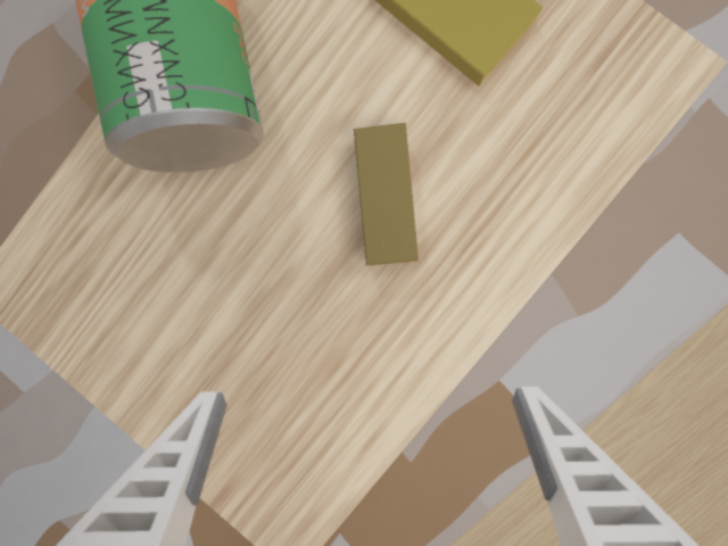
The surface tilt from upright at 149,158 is 0°.
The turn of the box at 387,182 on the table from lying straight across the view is 85°.
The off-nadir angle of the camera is 5°.
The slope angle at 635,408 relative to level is 0°.
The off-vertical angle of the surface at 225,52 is 27°.
